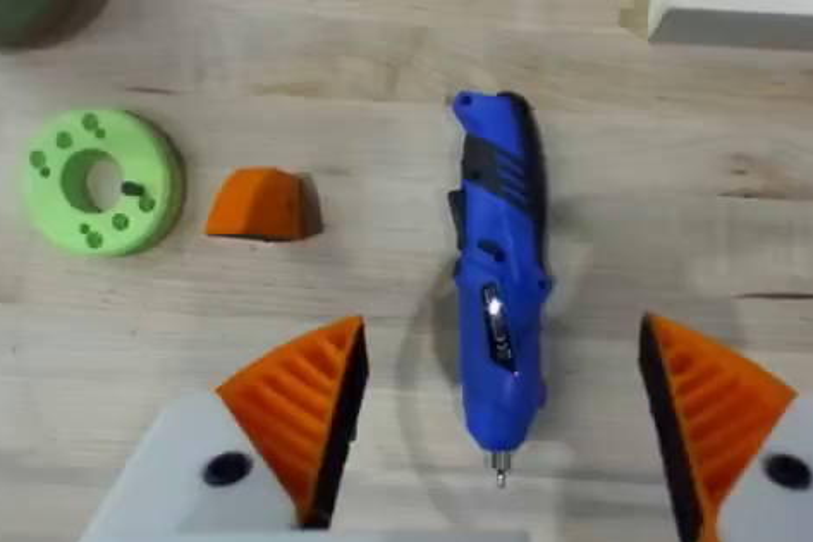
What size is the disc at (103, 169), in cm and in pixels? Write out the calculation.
Physical size ~ 8.4 cm
Edge pixels: (103, 109), (103, 253)
Size in the image = 253 - 109 = 144 px
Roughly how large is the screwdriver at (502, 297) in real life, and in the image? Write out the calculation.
Physical size ~ 19.9 cm
Edge pixels: (492, 93), (511, 451)
Size in the image = sqrt((511 - 492)**2 + (451 - 93)**2) = 359 px
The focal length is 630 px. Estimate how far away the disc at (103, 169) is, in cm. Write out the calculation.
Distance = focal length * physical size / size in the image = 630 * 8.4 / 144 = 36.8 cm
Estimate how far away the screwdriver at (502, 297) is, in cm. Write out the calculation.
Distance = focal length * physical size / size in the image = 630 * 19.9 / 359 = 34.9 cm
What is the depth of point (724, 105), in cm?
37.7
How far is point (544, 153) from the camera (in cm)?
38.1
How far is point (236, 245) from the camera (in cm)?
38.9
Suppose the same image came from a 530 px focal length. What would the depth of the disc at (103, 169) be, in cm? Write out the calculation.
Distance = focal length * physical size / size in the image = 530 * 8.4 / 144 = 30.9 cm
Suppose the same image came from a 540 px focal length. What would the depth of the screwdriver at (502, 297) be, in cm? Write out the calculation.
Distance = focal length * physical size / size in the image = 540 * 19.9 / 359 = 29.9 cm
